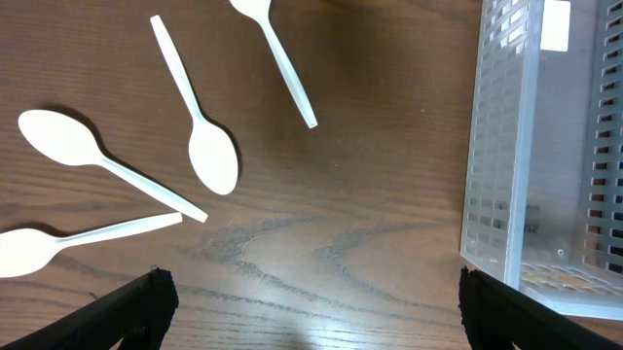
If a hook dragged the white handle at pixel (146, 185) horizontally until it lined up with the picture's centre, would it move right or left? Right
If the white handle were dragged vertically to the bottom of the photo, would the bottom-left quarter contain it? Yes
